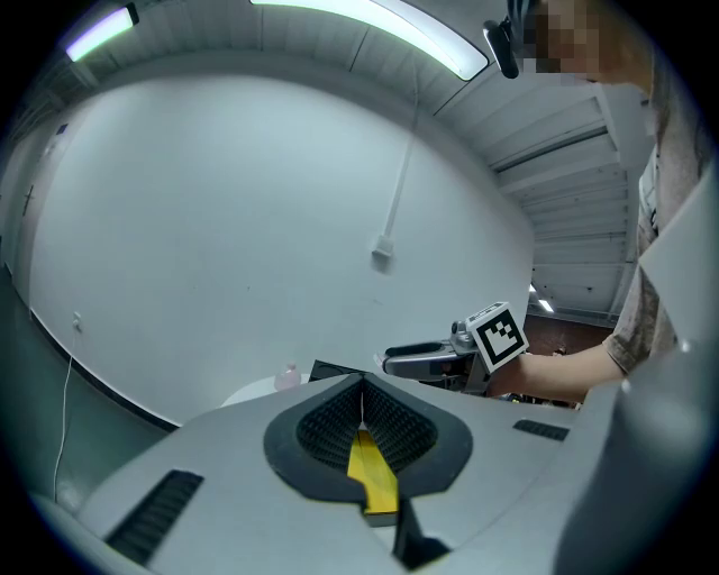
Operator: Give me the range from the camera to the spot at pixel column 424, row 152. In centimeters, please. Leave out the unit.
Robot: 89.8
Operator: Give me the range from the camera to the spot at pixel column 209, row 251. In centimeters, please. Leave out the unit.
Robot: 56.2
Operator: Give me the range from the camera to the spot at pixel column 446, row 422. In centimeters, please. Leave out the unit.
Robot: 5.1
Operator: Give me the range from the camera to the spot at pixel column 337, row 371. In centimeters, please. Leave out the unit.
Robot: 49.3
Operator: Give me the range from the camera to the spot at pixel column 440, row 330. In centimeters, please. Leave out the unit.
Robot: 99.5
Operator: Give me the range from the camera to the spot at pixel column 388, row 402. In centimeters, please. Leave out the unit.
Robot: 7.6
